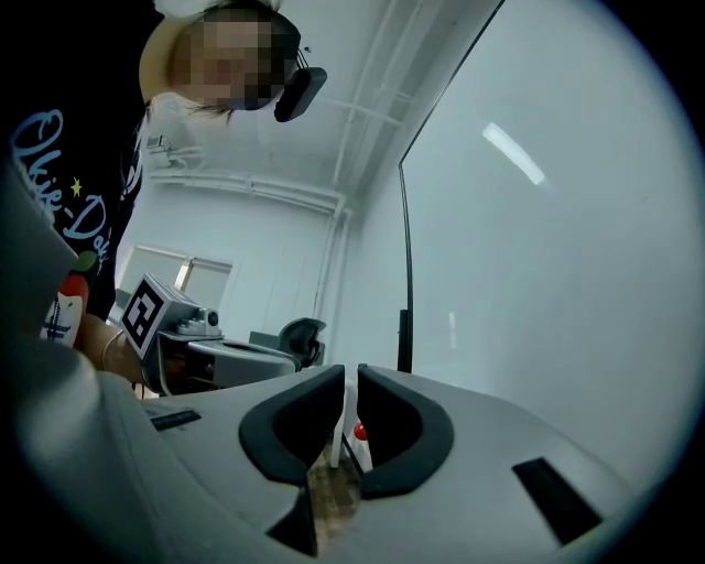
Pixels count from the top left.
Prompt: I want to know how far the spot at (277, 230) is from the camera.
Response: 1.98 metres

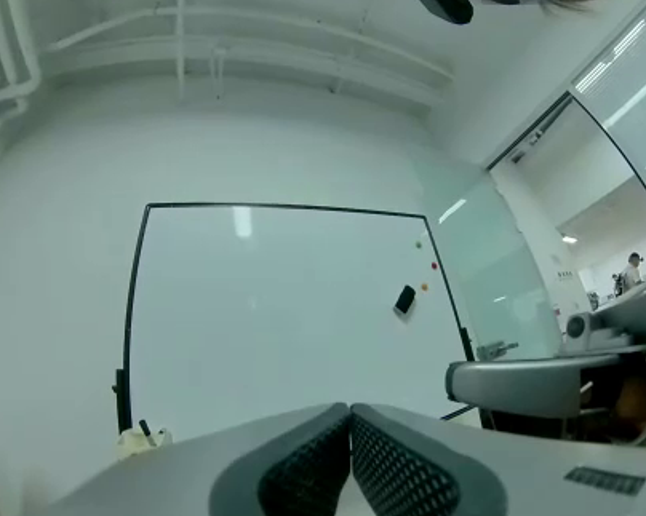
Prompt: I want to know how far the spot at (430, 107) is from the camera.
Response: 2.19 metres

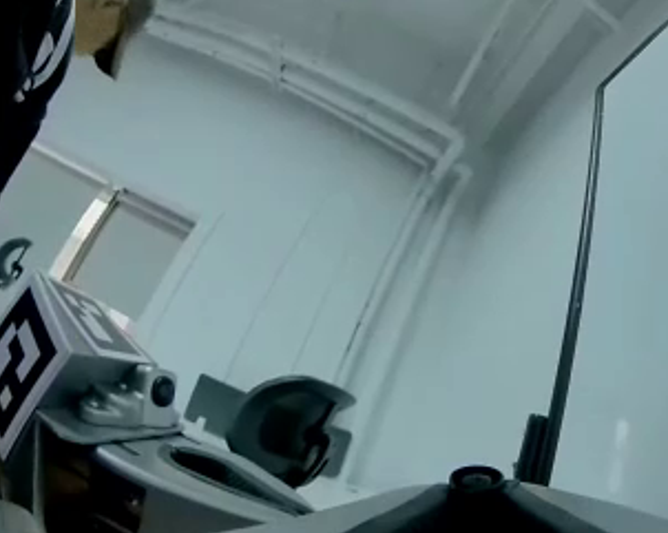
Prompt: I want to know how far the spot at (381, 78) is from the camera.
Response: 2.63 metres

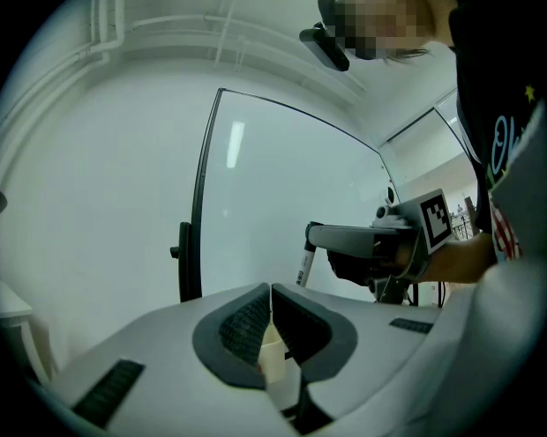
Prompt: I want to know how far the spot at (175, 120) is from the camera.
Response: 0.29 metres

